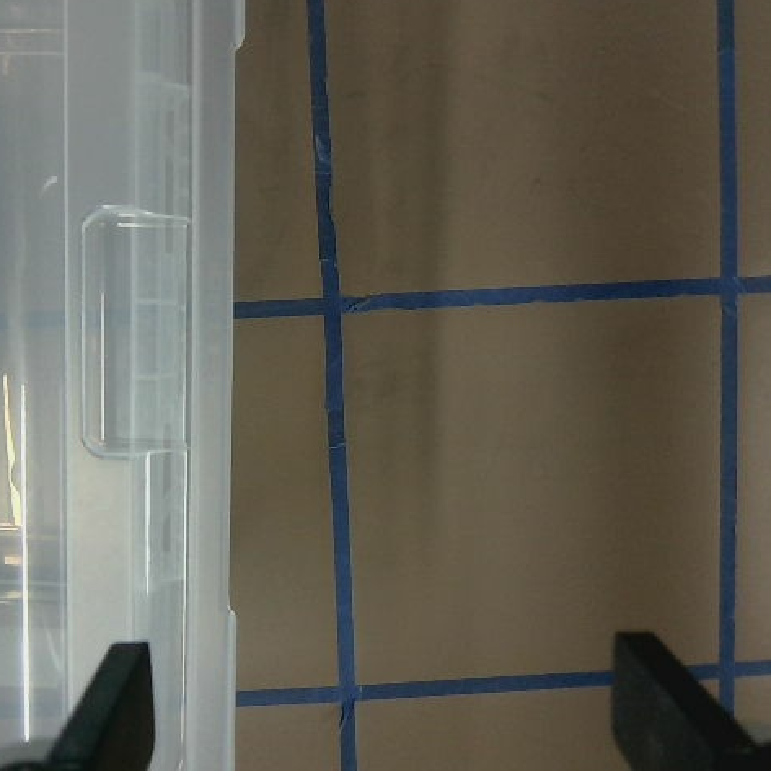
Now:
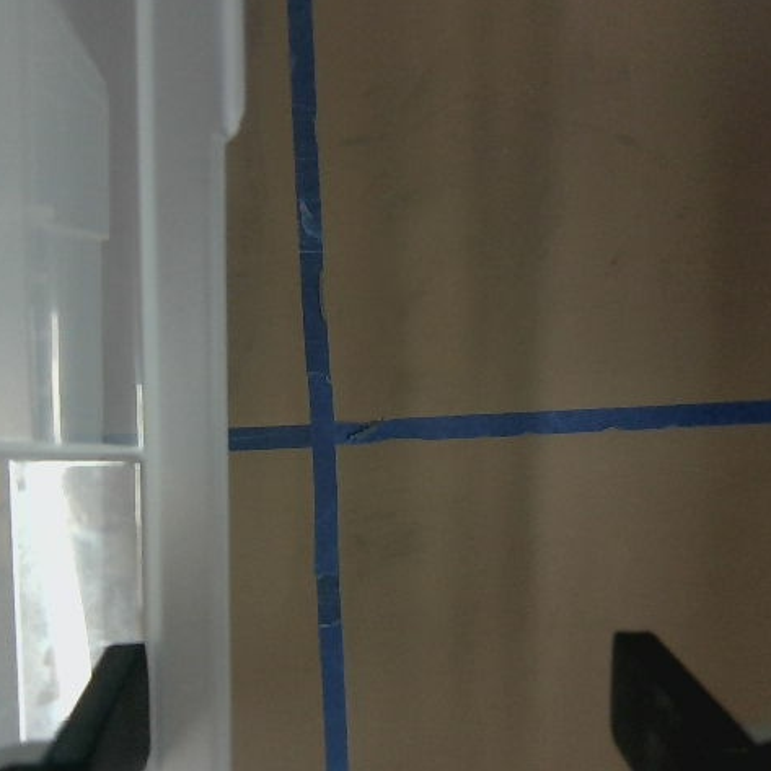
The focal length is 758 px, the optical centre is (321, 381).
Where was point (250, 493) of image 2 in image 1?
[279, 348]
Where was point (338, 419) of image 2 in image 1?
[342, 294]
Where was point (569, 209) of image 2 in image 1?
[504, 144]
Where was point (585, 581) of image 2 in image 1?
[520, 413]
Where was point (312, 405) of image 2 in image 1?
[324, 283]
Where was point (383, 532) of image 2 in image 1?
[375, 377]
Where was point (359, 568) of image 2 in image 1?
[357, 403]
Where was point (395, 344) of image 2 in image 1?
[382, 240]
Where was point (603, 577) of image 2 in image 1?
[533, 410]
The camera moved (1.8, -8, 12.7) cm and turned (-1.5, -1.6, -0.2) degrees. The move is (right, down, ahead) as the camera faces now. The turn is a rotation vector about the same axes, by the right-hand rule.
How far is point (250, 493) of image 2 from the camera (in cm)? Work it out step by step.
Same point in image 1: (279, 348)
Lens distortion: small
Without the rotation = (279, 348) rotated by (1.5, 1.6, 0.2) degrees = (300, 328)
Shift in y = 328 - 493 = -165 px
Pixels from centre = 328 - 381 = -53 px
Depth = (focal length × move down - pixels from centre × move ahead) / shift = (758 × (-8) - (-53) × 12.7) / (-165) = (-6064 - (-673.1)) / (-165) = -5390.9 / (-165) = 32.7 cm
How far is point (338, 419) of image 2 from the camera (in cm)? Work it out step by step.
Same point in image 1: (342, 294)
Lens distortion: small
Without the rotation = (342, 294) rotated by (1.5, 1.6, 0.2) degrees = (364, 274)
Shift in y = 274 - 419 = -145 px
Pixels from centre = 274 - 381 = -107 px
Depth = (focal length × move down - pixels from centre × move ahead) / shift = (758 × (-8) - (-107) × 12.7) / (-145) = (-6064 - (-1358.9)) / (-145) = -4705.1 / (-145) = 32.4 cm
